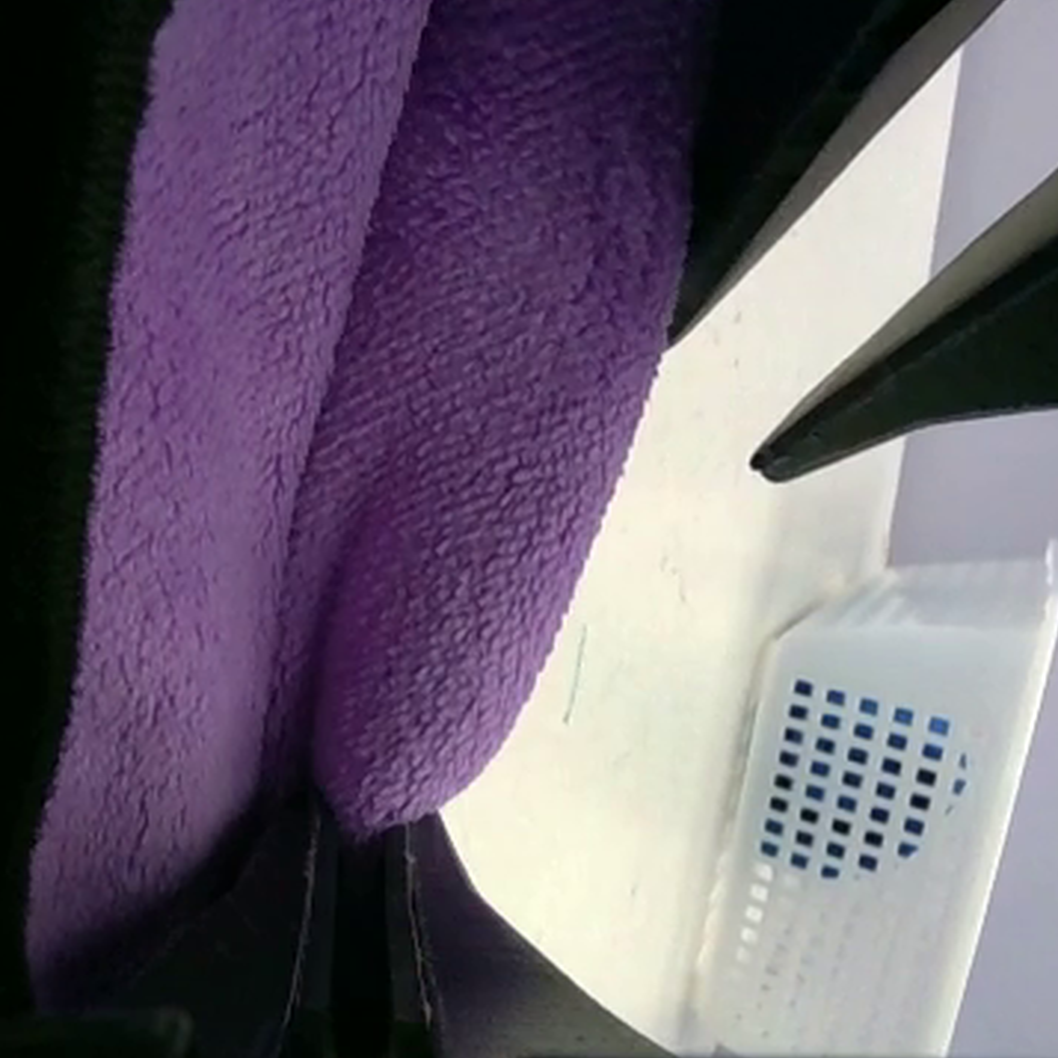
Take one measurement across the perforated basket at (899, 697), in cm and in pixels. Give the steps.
True span ≈ 10.7 cm
Opposite edges: (747, 770), (1007, 828)
Span in pixels = √((1007 - 747)² + (828 - 770)²) = 266 px
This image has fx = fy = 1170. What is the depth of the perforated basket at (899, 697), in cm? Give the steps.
Depth = focal length · true span / span in pixels = 1170 · 10.7 / 266 = 47.1 cm
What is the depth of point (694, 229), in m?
0.122
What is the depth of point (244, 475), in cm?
11.6
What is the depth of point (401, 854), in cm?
12.1
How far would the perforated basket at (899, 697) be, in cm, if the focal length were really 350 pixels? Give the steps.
Depth = focal length · true span / span in pixels = 350 · 10.7 / 266 = 14.1 cm
